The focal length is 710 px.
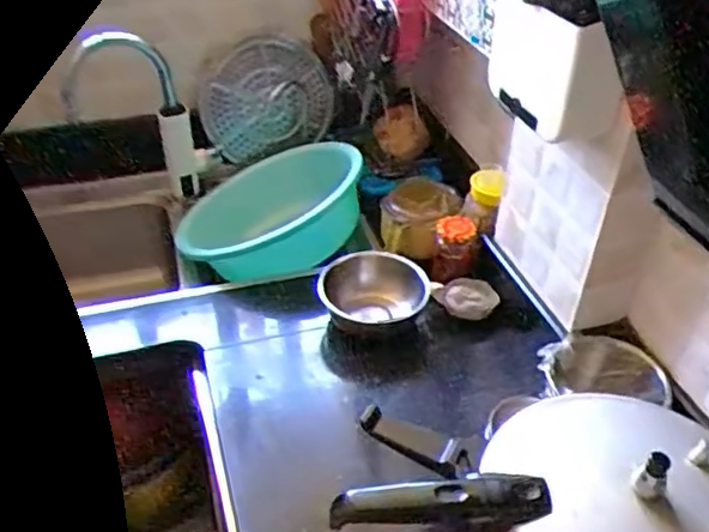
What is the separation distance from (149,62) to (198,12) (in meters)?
0.13

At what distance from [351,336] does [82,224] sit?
613 millimetres

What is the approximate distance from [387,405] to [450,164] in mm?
580

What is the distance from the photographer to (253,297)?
118.3 centimetres

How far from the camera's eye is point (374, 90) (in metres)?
1.35

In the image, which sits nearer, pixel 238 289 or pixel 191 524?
pixel 238 289

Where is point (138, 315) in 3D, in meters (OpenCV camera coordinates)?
(-0.358, 0.082, 1.170)

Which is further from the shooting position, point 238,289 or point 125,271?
point 125,271

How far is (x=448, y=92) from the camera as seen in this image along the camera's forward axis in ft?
4.24

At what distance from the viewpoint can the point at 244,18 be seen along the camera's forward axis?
1226mm

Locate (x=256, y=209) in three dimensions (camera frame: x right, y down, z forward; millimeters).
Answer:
(-191, -111, 1383)

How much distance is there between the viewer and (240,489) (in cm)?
89.6

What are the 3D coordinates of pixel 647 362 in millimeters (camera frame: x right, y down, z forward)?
(398, 131, 960)

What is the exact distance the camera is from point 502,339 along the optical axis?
106.4 cm

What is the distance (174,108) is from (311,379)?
599 millimetres

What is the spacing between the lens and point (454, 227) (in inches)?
45.93

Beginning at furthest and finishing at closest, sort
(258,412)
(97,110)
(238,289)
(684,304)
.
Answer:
(97,110) > (238,289) > (258,412) > (684,304)

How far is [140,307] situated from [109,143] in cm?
37.9

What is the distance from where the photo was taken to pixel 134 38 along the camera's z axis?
47.34 inches

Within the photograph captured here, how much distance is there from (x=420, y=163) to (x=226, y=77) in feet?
1.38

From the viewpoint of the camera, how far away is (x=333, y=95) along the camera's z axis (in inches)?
55.07

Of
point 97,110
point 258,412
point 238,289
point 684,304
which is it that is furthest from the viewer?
point 97,110

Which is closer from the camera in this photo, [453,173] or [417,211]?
[417,211]
